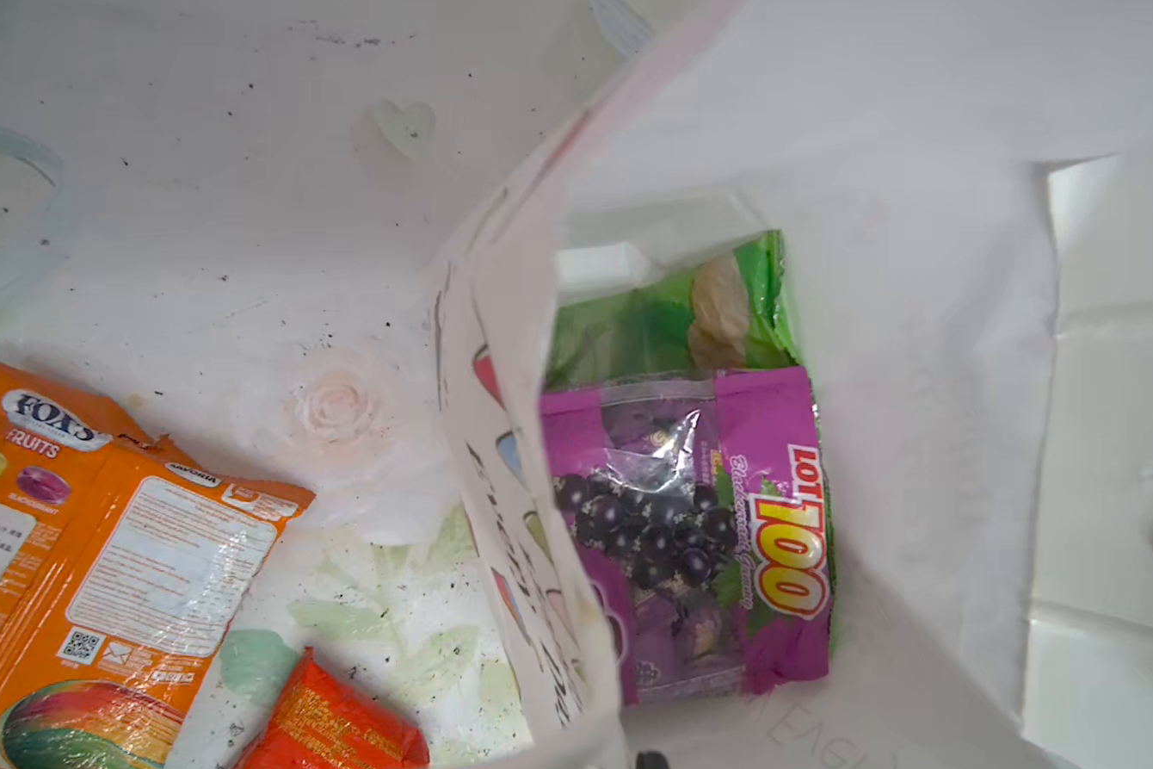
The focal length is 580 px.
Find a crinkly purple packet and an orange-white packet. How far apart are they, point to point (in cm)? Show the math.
Crinkly purple packet: at (687, 468), depth ~ 21.0 cm
Orange-white packet: at (28, 641), depth ~ 23.5 cm
Offset across the image ~ 27.3 cm
Depth offset = 23.5 - 21.0 = 2.5 cm
Distance = sqrt(offset across the image**2 + depth offset**2) = sqrt(27.3**2 + 2.5**2) = 27.4 cm
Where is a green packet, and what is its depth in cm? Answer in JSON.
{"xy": [711, 318], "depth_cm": 22.1}
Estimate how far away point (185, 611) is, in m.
0.257
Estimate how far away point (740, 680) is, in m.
0.215
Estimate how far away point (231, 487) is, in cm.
26.9
